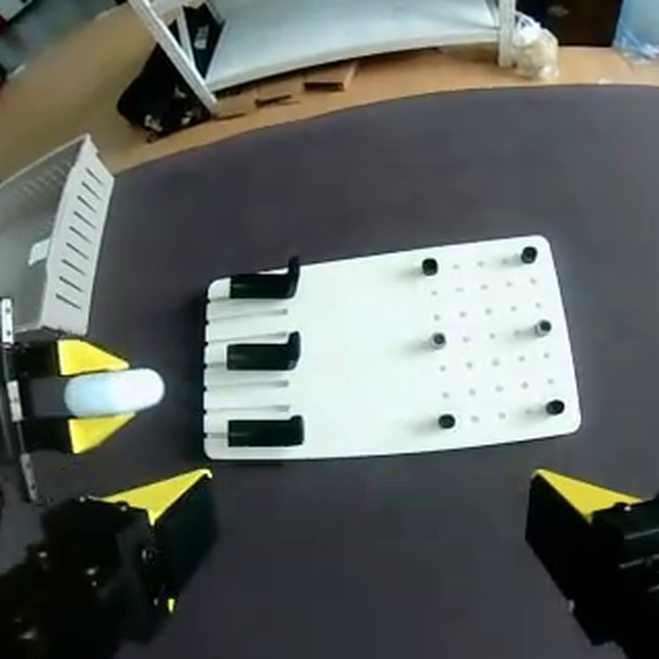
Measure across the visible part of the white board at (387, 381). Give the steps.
True size ≈ 15.7 cm
Opposite edges: (372, 257), (396, 453)
Size in pixels = sqrt((396 - 372)^2 + (453 - 257)^2) = 197 px
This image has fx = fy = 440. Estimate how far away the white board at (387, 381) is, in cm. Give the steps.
Depth = focal length * true size / size in pixels = 440 * 15.7 / 197 = 35.1 cm
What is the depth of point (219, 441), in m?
0.334
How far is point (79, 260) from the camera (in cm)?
39.6
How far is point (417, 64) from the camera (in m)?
1.377
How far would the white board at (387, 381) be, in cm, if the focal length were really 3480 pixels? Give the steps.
Depth = focal length * true size / size in pixels = 3480 * 15.7 / 197 = 277.3 cm
